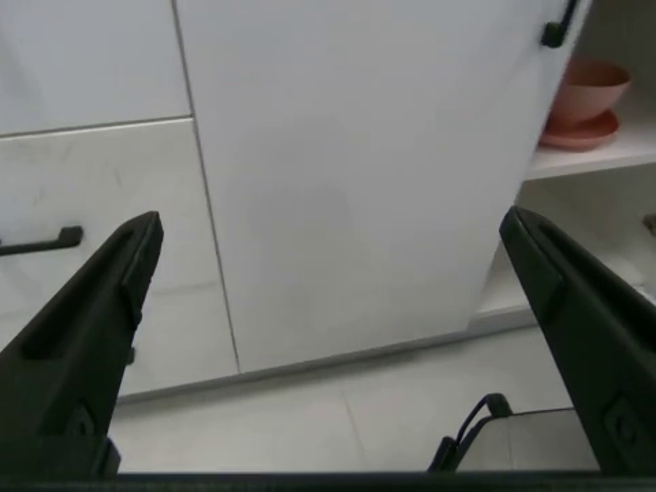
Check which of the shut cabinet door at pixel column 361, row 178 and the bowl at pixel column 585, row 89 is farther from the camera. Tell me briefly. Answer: It would be the bowl.
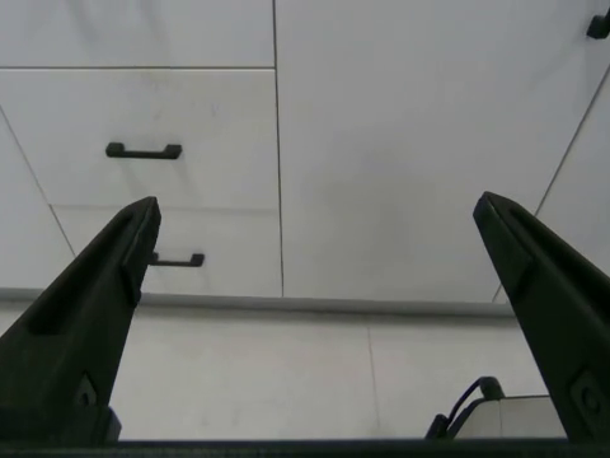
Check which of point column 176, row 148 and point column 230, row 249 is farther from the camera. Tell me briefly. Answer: It would be point column 230, row 249.
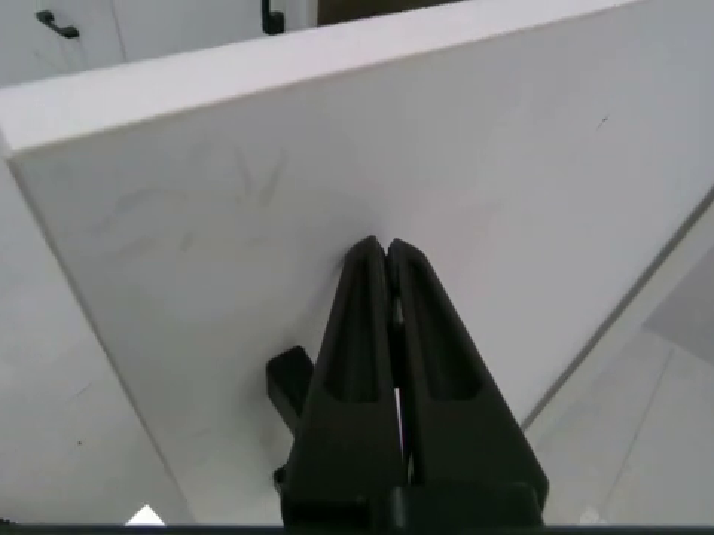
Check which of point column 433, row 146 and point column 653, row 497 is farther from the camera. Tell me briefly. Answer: It would be point column 653, row 497.
